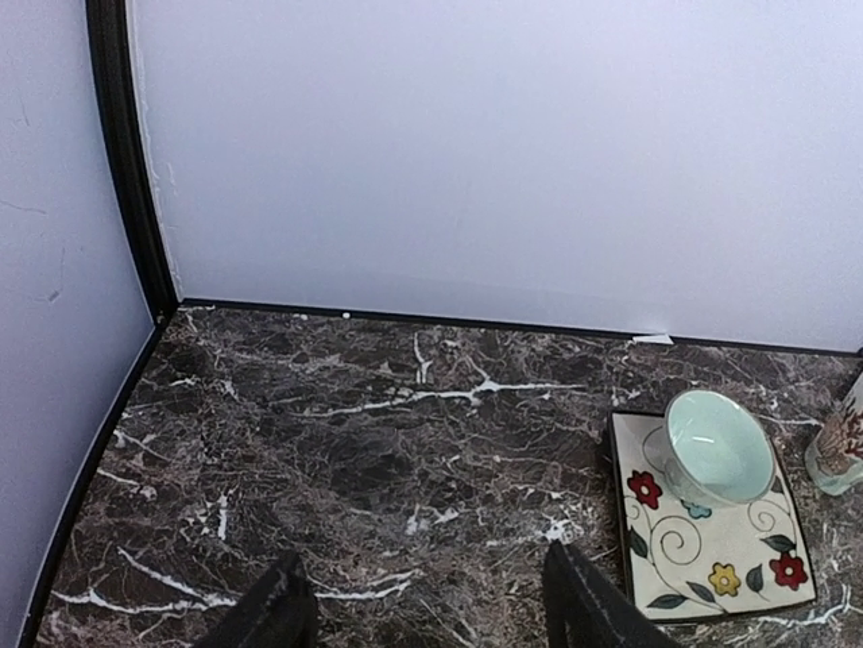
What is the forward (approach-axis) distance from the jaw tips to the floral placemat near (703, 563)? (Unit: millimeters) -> Estimated 135mm.
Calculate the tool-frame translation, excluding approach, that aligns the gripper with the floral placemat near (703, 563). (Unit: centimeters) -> Go 23.4cm to the right and 21.8cm down.
